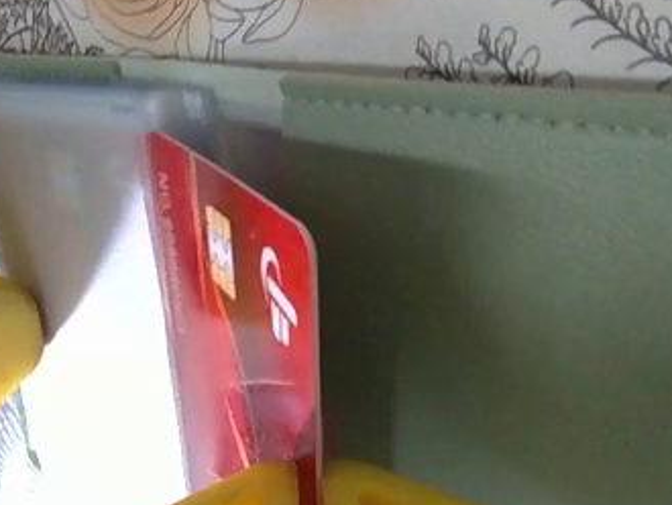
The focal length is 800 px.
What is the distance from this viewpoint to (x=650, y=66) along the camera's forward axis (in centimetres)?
8.1

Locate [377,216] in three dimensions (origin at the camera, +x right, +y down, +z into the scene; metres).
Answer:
(0.005, -0.005, 0.102)

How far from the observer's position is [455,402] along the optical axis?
10.4 centimetres

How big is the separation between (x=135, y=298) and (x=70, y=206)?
0.021m

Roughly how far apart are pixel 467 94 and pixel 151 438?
93 millimetres

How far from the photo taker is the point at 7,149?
14.7cm

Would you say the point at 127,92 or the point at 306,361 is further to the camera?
the point at 127,92

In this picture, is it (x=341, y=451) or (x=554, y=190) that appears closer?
(x=554, y=190)

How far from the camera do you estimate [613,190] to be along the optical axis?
82mm

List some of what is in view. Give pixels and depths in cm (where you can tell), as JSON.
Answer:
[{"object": "clear sleeve", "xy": [82, 218]}, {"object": "card holder", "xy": [540, 298], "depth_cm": 9.1}, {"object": "red credit card", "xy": [255, 298], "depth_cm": 10.3}]

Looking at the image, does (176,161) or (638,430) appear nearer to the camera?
(638,430)

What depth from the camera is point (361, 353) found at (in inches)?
4.40

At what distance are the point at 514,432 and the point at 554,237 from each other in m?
0.027

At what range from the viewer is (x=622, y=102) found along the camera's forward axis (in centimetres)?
8.0

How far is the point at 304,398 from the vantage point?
9.6 centimetres

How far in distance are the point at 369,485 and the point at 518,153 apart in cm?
3.9

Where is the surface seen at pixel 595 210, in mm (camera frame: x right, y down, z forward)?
(27, -4, 84)

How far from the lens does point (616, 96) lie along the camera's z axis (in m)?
0.081
